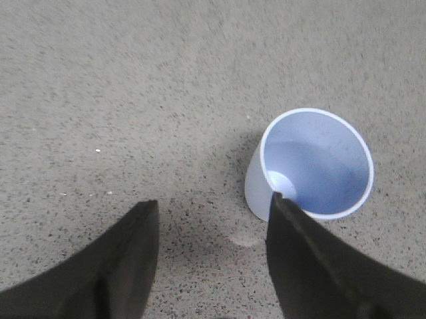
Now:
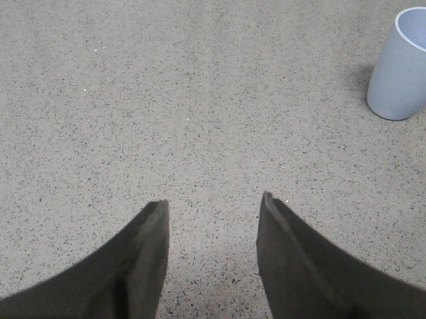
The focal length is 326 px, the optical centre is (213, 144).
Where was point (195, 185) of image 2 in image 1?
[181, 289]
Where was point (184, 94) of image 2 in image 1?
[170, 147]
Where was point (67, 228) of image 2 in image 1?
out of view
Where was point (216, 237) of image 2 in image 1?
out of view
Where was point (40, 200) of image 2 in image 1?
out of view
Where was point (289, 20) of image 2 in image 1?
[302, 37]
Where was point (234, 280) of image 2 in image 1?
out of view
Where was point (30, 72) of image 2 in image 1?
out of view
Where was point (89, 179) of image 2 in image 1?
hidden
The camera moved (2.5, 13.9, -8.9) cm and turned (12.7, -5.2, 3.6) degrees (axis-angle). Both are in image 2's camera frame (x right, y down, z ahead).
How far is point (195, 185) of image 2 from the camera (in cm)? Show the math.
Same point in image 1: (181, 289)
Lens distortion: small
Without the rotation = (181, 289) rotated by (-12.7, 5.2, -3.6) degrees = (221, 387)
Disparity in y = 387 - 185 = 202 px
Pixels from centre = 387 - 144 = 243 px
Depth = (focal length * move down - pixels from centre * move ahead) / disparity = (326 * 13.9 - 243 * (-8.9)) / 202 = (4531.4 - (-2162.7)) / 202 = 6694.1 / 202 = 33.1 cm
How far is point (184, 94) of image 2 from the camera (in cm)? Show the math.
Same point in image 1: (170, 147)
Lens distortion: small
Without the rotation = (170, 147) rotated by (-12.7, 5.2, -3.6) degrees = (202, 222)
Disparity in y = 222 - 94 = 128 px
Pixels from centre = 222 - 144 = 78 px
Depth = (focal length * move down - pixels from centre * move ahead) / disparity = (326 * 13.9 - 78 * (-8.9)) / 128 = (4531.4 - (-694.2)) / 128 = 5225.6 / 128 = 40.8 cm
